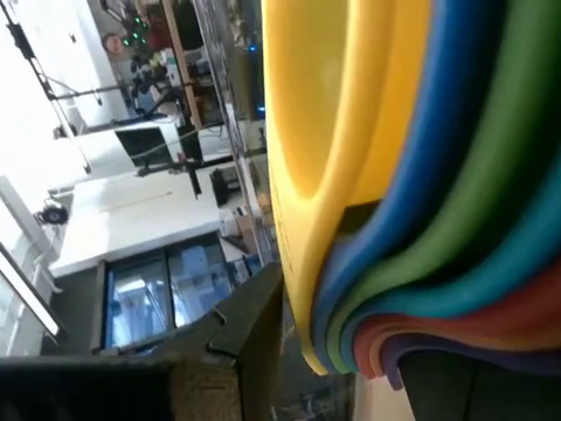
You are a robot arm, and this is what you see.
straight-line distance the surface at [19, 95] to the nested measuring cups @ [411, 176] (cm) = 509
the nested measuring cups @ [411, 176] depth estimate (cm) = 5
nearest to cam (the surface at [124, 214]|the surface at [16, 310]) = surface at [16, 310]
farther item, the surface at [69, 108] vs the surface at [303, 56] = surface at [69, 108]
distance camera to the surface at [214, 214] (cm) = 504
